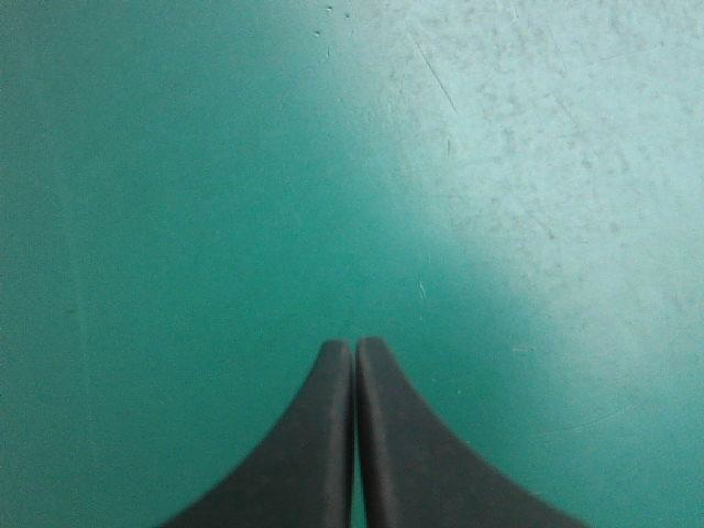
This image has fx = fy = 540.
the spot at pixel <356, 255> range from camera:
262 millimeters
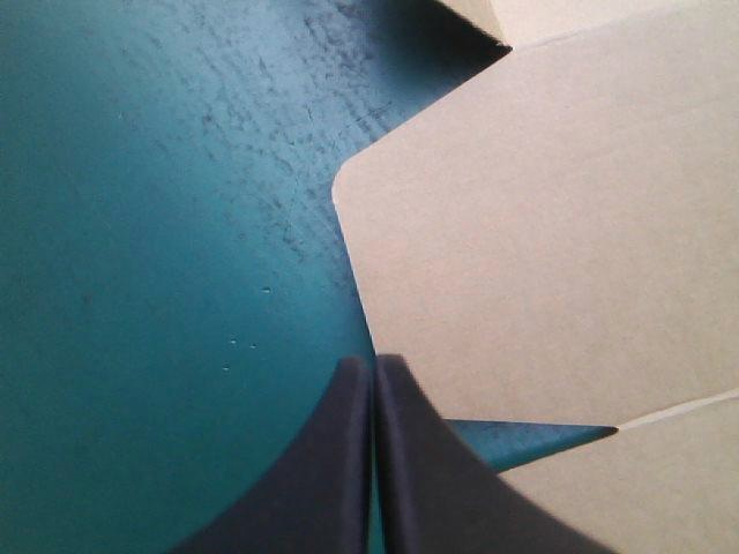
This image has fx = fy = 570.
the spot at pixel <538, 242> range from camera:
276 millimeters
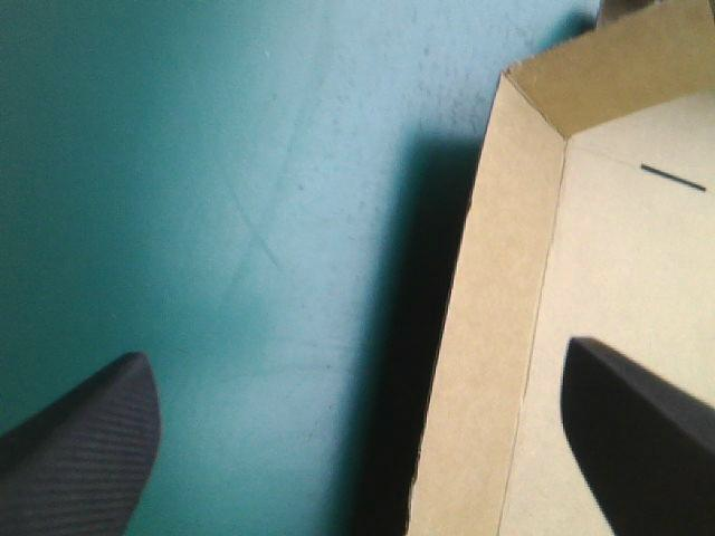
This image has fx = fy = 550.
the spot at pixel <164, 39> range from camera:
269 millimeters
